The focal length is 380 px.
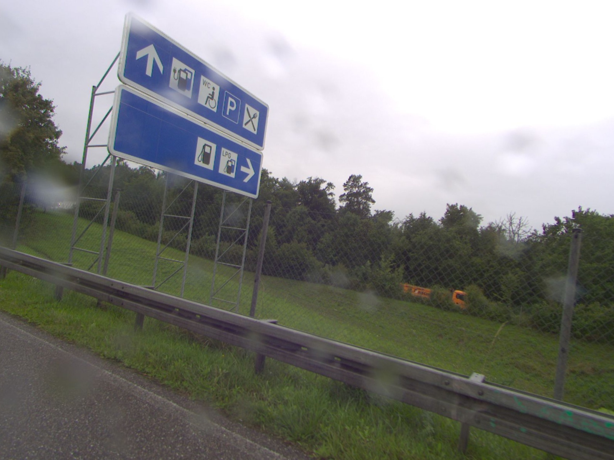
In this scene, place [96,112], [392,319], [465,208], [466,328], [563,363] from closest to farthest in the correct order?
[96,112]
[563,363]
[466,328]
[392,319]
[465,208]

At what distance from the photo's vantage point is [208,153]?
878 centimetres

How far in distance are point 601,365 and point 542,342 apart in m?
4.27

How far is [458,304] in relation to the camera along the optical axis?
148ft

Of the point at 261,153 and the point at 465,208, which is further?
the point at 465,208

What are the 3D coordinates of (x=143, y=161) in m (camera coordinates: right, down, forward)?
(-3.19, -1.29, 7.33)

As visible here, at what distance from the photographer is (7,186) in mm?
22069

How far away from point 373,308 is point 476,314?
32.9ft

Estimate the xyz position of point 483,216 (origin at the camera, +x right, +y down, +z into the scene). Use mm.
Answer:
(31612, -2285, 68760)

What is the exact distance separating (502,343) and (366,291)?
14.9 m

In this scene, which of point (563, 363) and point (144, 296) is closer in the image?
point (563, 363)

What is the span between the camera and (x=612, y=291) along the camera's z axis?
4431cm

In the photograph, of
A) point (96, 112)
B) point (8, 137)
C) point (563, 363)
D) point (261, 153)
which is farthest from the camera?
point (563, 363)

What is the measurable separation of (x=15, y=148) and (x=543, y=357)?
39418mm

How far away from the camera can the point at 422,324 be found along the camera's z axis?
36703mm

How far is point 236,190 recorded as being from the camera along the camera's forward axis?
9.76 metres

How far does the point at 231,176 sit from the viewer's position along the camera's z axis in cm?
954

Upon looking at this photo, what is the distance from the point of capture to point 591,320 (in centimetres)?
3274

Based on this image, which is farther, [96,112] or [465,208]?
[465,208]

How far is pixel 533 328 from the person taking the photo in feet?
115

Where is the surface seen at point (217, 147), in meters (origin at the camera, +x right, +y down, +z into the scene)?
(-2.15, -1.90, 9.03)

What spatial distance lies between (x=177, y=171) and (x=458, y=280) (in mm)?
54905

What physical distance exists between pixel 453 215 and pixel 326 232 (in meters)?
23.6
